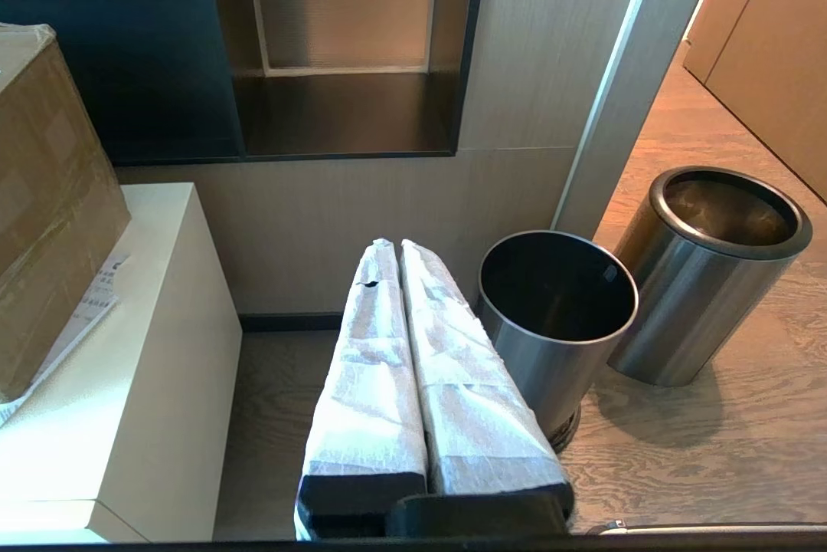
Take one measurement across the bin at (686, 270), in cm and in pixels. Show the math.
Actual span ≈ 21.5 cm
Edge pixels: (631, 223), (744, 318)
Span in pixels = √((744 − 631)² + (318 − 223)²) = 148 px
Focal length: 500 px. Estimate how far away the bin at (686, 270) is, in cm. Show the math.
Distance = focal length × actual span / span in pixels = 500 × 21.5 / 148 = 72.6 cm
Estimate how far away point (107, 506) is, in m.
0.35
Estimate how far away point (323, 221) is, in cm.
74.9
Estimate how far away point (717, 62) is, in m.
1.53
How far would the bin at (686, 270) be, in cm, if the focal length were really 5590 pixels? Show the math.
Distance = focal length × actual span / span in pixels = 5590 × 21.5 / 148 = 812.1 cm
